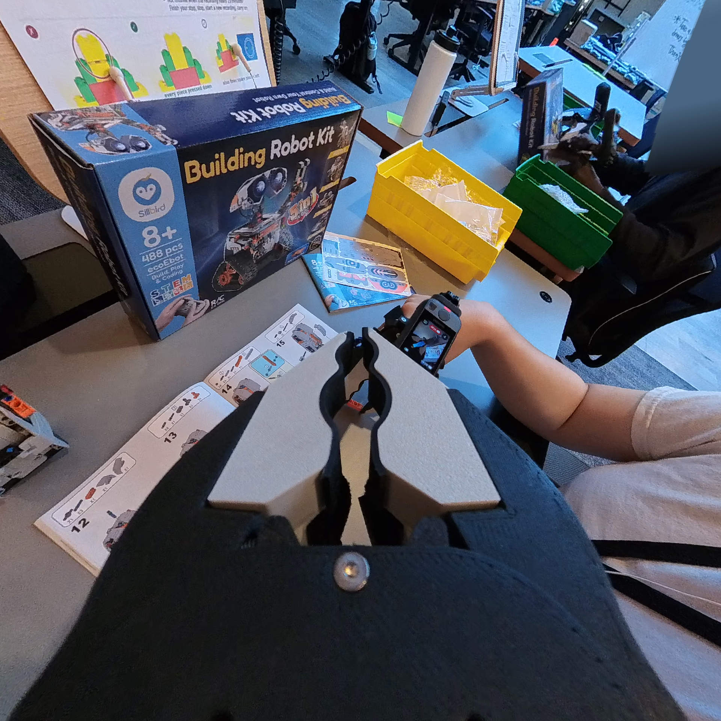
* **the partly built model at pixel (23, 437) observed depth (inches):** 9.4
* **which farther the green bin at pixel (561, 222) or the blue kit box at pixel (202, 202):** green bin
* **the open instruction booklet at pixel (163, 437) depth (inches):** 12.5
